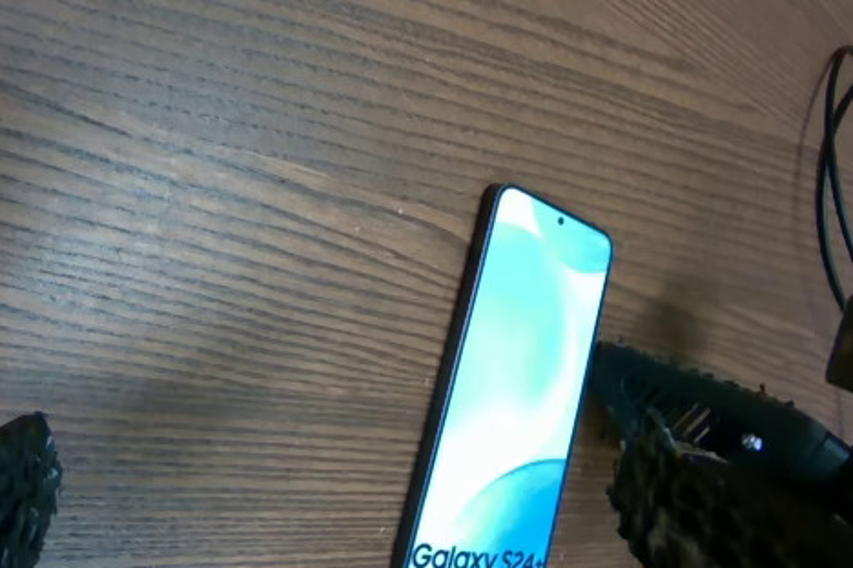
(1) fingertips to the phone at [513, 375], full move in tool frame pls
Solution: right by 6.6 cm, then down by 7.9 cm, then forward by 11.7 cm
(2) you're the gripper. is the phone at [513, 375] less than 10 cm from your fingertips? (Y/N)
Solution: N
